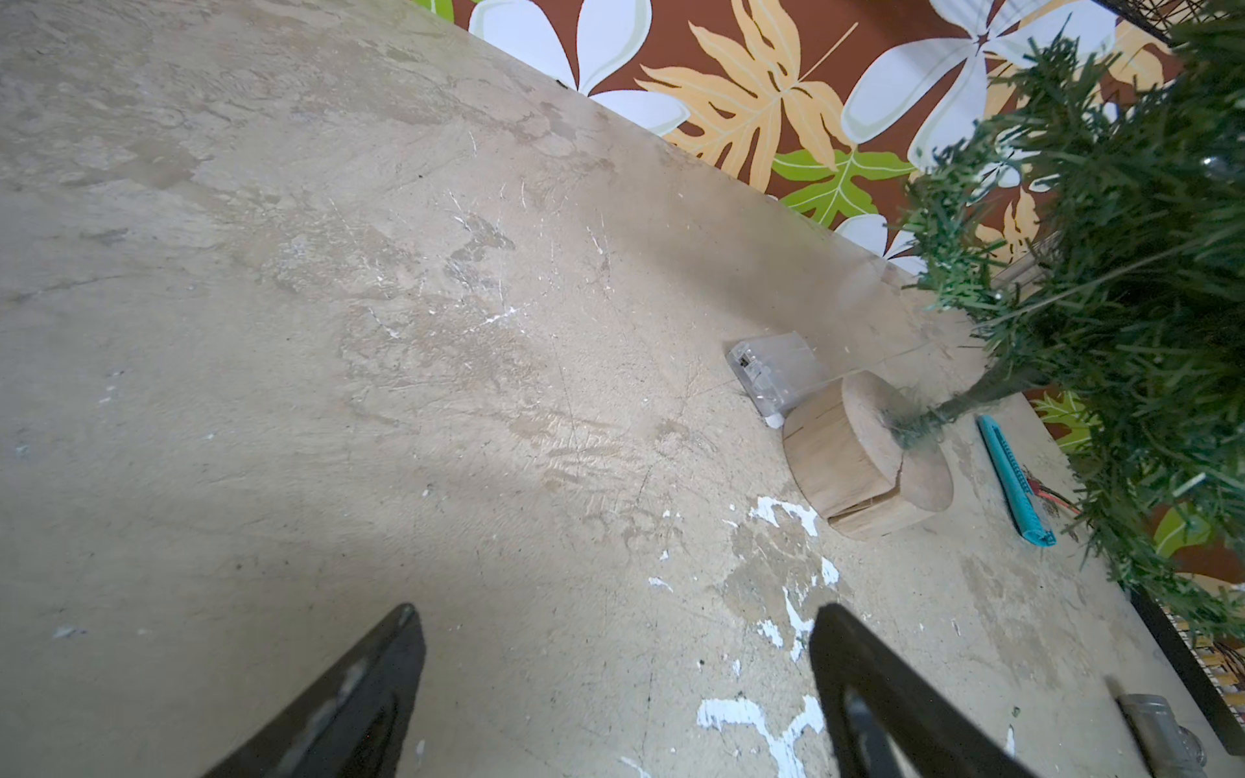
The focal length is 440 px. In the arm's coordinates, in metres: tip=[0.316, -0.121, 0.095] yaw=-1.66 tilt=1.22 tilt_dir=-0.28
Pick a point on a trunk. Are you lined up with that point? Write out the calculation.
Trunk: at (1005, 379)
Going straight down, the gripper lands at: (507, 685)
Gap right in the image ≈ 0.184 m
Gap up in the image ≈ 0.111 m
Image right, in the arm's axes = (cos(yaw), sin(yaw)) = (cos(-1.66), sin(-1.66)) = (-0.089, -0.996)
Image up, in the arm's axes = (-sin(yaw), cos(yaw)) = (0.996, -0.089)
Move = gap right * image right + gap up * image up = 0.184 * (-0.089, -0.996) + 0.111 * (0.996, -0.089) = (0.094, -0.193) m
Target = tip + move = (0.316, -0.121) + (0.094, -0.193) = (0.410, -0.314) m
Distance to move = sqrt(0.094^2 + (-0.193)^2) = 0.215 m
Lined up (within 0.02 m)? 0.215 >= 0.02, so no
